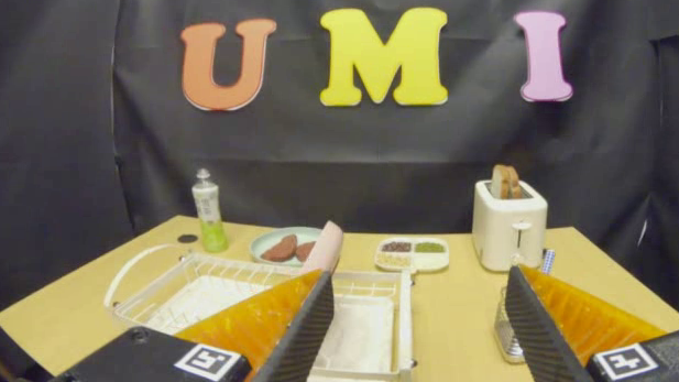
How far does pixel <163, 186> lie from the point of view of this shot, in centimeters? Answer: 107 cm
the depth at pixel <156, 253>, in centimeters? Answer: 72 cm
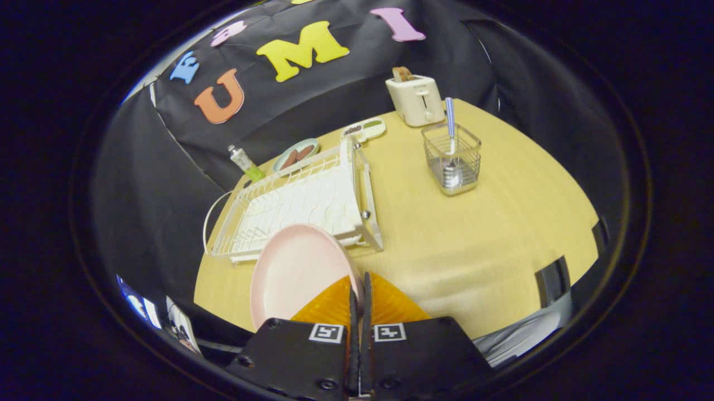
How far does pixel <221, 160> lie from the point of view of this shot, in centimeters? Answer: 75 cm
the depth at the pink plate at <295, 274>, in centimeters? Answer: 20 cm
